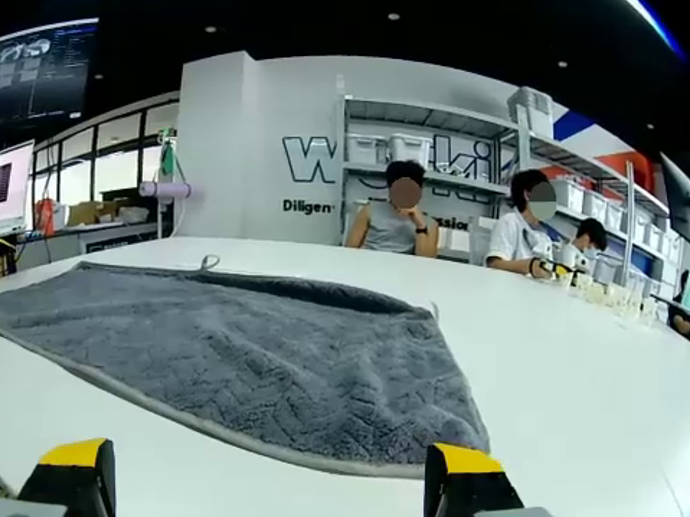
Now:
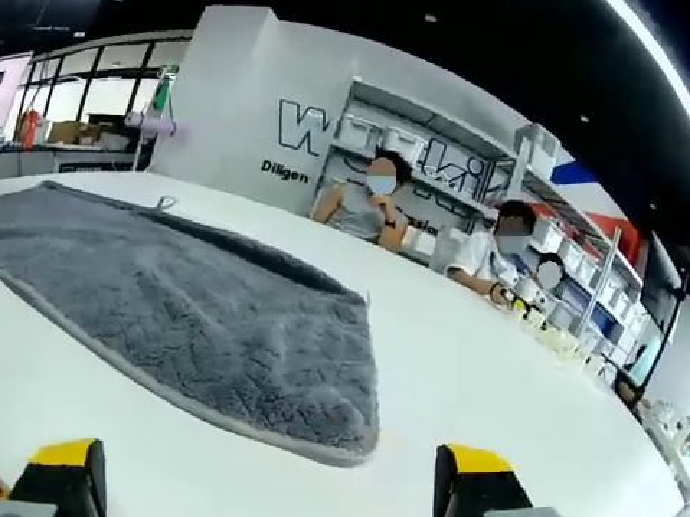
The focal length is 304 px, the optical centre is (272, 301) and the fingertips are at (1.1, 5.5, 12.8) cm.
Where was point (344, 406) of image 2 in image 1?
[452, 420]
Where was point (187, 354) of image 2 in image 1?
[287, 409]
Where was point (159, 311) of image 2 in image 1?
[242, 371]
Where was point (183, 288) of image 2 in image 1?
[257, 343]
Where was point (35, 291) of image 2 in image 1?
[103, 373]
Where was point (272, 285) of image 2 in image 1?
[342, 320]
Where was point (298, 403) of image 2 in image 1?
[412, 430]
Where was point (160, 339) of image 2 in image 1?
[251, 398]
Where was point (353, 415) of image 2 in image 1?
[463, 427]
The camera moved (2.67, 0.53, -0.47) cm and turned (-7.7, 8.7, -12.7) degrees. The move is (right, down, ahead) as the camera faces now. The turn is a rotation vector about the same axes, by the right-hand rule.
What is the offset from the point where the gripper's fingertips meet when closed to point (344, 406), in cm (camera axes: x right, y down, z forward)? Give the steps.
Same point in image 1: (452, 420)
Lens distortion: too large to triangulate
Depth ≈ 20.5 cm
Right of the camera ≈ 5.2 cm
Down from the camera ≈ 7.5 cm
From the fingertips = (right, down, depth) - fingertips = (5.2, 7.5, 20.5) - (1.1, 5.5, 12.8) = (4.1, 2.0, 7.7) cm
Between the fingers? no
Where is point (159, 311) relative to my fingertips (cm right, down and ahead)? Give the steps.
Same point in image 1: (242, 371)
Lens distortion: too large to triangulate
Depth ≈ 24.7 cm
Right of the camera ≈ -9.6 cm
Down from the camera ≈ 0.8 cm
From the fingertips = (right, down, depth) - fingertips = (-9.6, 0.8, 24.7) - (1.1, 5.5, 12.8) = (-10.7, -4.7, 11.9) cm
Between the fingers? no
